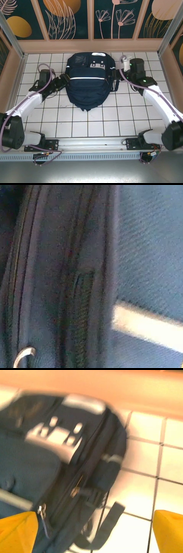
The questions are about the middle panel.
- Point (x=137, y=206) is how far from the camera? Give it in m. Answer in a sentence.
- I'd estimate 0.156 m.
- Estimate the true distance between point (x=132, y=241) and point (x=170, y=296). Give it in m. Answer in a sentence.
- They're about 0.033 m apart.
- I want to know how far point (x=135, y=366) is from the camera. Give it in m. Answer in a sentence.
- It's roughly 0.141 m from the lens.
